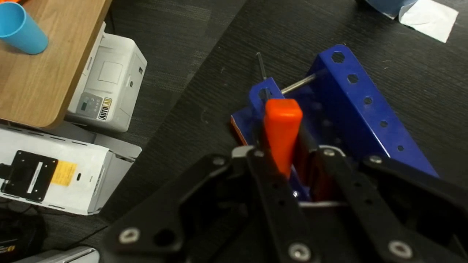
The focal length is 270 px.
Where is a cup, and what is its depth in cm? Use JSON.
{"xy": [22, 34], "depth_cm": 51.4}
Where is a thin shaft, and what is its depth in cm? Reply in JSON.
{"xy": [259, 55], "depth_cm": 31.1}
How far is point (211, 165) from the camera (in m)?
0.121
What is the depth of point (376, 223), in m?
0.080
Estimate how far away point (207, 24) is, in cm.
152.3
